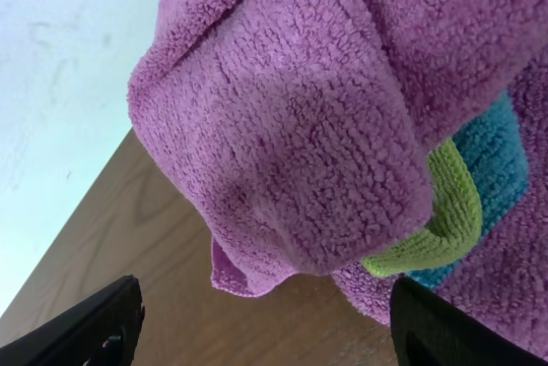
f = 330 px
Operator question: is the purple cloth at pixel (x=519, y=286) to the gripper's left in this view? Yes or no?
No
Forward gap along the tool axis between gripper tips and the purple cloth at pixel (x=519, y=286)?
Approximately 0.8 cm
